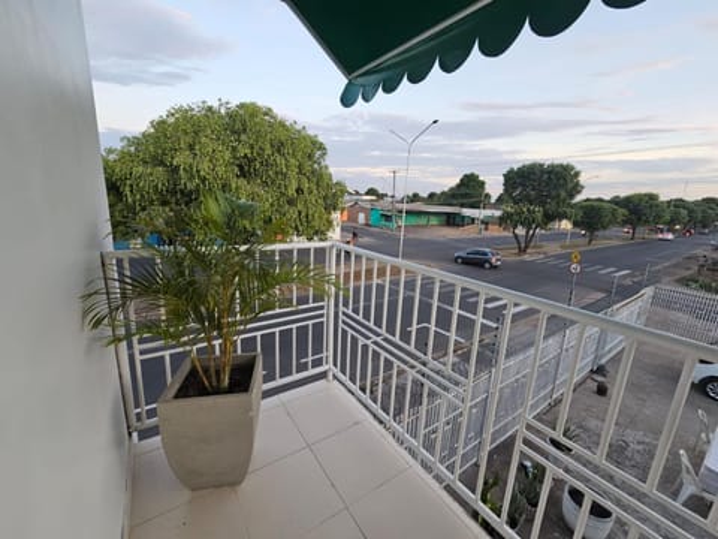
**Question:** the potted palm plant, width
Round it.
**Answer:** 3 ft

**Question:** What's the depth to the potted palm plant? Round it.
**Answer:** 4 ft

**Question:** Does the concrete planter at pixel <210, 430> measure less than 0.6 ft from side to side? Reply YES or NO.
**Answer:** NO

